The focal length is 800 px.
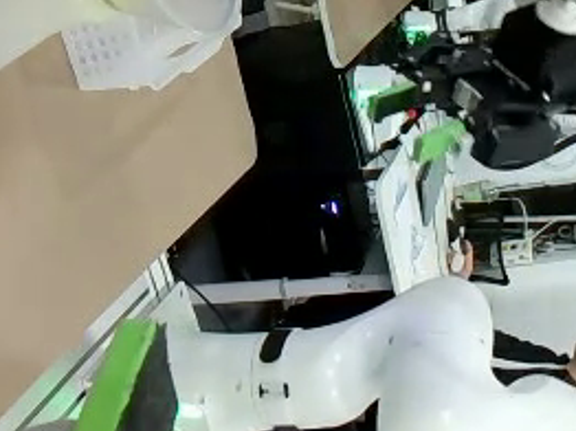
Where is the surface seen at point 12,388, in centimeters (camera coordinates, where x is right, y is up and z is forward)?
(-19.1, -12.2, 52.3)

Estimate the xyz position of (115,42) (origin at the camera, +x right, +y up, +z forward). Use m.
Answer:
(-0.138, 0.132, 0.607)

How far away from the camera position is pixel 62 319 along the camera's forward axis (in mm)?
585

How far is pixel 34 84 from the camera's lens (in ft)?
1.916

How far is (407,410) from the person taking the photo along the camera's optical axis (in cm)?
72.2

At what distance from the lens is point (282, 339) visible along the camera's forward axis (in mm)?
870

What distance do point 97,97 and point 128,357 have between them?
21.83 inches

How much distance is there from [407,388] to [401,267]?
1.306 meters

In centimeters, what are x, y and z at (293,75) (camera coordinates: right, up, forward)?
(1.1, 35.3, 200.4)

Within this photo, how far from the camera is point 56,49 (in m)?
0.611

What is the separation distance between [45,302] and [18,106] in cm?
14.4

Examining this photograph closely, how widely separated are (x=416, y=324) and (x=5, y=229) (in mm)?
439

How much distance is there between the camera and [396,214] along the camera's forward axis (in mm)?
2044

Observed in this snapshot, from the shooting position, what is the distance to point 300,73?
2.004 meters

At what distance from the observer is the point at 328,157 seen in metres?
2.007

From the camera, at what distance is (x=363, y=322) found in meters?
0.859

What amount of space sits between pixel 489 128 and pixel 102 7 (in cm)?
27.5
